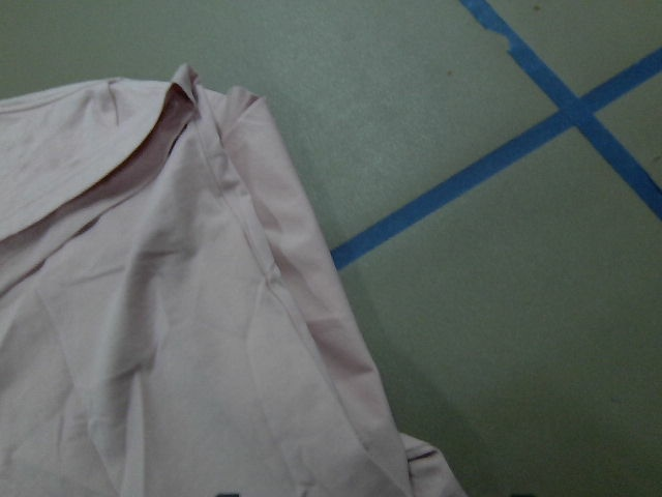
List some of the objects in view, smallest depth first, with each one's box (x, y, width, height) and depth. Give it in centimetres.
1. blue tape: [331, 0, 331, 270]; 21.9 cm
2. light pink cloth: [0, 66, 464, 431]; 22.0 cm

